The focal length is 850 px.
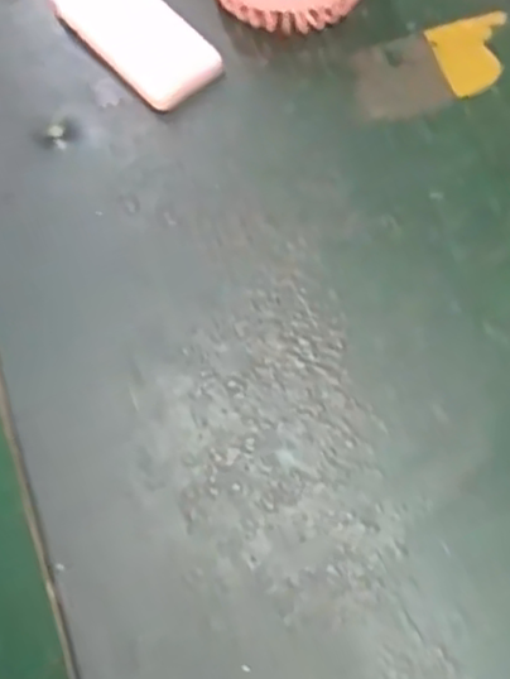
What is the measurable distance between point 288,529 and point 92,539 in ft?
0.266

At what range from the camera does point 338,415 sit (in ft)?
1.251

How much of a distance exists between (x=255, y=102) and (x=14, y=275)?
14.7cm

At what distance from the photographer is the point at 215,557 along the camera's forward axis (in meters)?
0.363

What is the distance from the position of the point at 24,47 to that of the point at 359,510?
0.939 ft

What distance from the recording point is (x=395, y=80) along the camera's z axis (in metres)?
0.434

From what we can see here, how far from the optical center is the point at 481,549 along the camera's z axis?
0.361 meters

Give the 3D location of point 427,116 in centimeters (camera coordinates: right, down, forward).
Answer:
(8.8, -11.4, 42.5)

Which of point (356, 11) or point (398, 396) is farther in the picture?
point (356, 11)

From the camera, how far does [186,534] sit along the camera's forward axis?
0.365 meters

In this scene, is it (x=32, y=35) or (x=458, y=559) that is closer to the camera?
(x=458, y=559)

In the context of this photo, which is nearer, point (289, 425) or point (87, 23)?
point (289, 425)

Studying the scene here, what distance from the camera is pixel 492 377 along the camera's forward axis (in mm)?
383

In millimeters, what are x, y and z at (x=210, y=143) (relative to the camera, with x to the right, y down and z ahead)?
(-22, -98, 421)

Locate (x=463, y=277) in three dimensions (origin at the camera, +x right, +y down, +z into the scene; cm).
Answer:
(9.8, -2.9, 39.5)

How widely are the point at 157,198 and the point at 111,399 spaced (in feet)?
0.329

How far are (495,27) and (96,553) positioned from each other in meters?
0.330

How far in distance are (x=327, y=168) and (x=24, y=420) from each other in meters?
0.184

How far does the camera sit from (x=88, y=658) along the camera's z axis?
0.355m

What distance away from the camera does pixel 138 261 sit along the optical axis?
0.400m

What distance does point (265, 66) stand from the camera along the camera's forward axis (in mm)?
437
